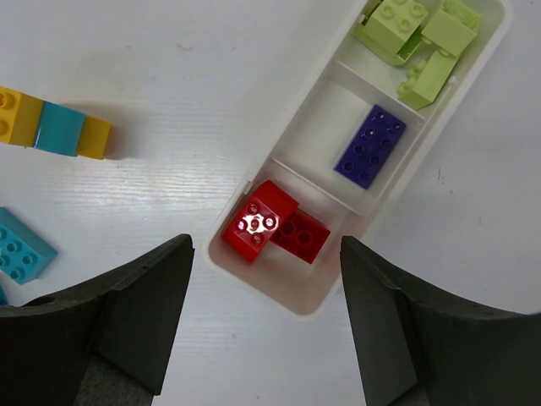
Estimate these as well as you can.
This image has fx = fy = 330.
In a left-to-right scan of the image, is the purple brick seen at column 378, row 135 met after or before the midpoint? after
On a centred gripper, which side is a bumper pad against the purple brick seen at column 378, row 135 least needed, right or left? left
